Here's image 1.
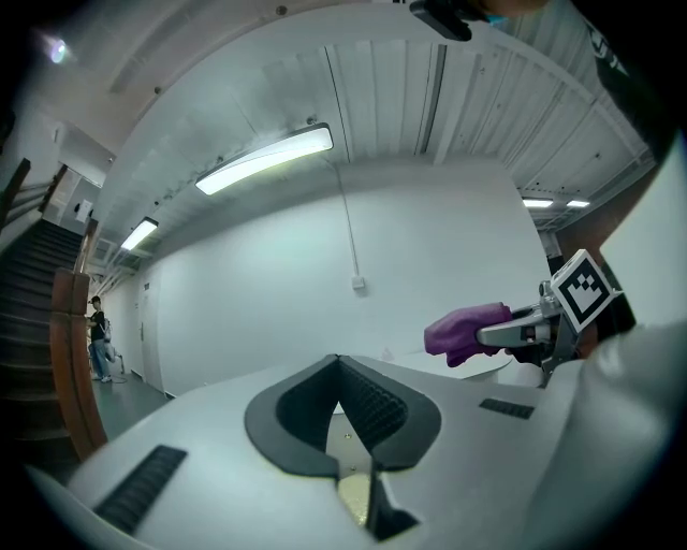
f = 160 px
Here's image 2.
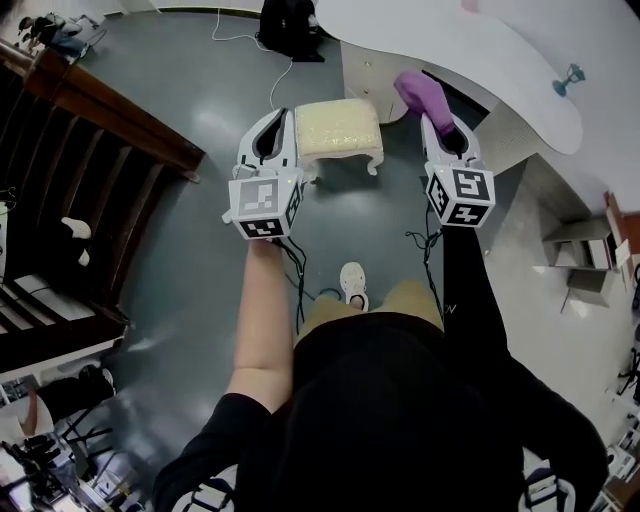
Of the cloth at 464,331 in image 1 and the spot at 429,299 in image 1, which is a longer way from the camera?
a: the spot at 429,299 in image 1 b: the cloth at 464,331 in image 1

a

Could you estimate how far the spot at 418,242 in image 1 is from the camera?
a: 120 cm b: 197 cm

a

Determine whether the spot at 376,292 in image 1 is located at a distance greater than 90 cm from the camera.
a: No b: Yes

b

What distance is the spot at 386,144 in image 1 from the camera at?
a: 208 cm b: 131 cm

b

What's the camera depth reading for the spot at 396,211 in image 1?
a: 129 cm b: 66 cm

a

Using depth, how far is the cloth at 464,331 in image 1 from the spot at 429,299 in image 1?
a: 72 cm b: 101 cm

b

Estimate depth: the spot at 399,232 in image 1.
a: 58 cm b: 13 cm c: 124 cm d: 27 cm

c

